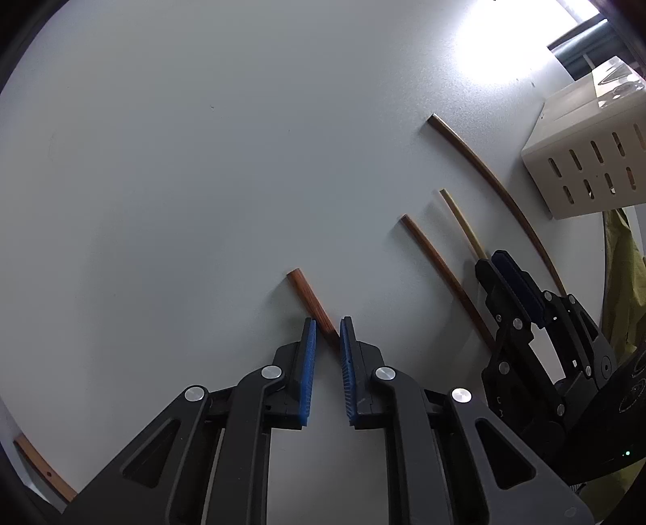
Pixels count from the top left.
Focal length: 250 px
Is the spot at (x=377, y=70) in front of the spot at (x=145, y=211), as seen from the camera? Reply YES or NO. NO.
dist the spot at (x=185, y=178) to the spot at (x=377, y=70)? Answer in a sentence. distance from the spot at (x=185, y=178) to the spot at (x=377, y=70) is roughly 17.6 centimeters
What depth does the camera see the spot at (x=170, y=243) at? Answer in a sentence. The z-distance from the camera to the spot at (x=170, y=243) is 13.3 centimeters.
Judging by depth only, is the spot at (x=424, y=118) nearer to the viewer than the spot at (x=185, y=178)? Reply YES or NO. NO.
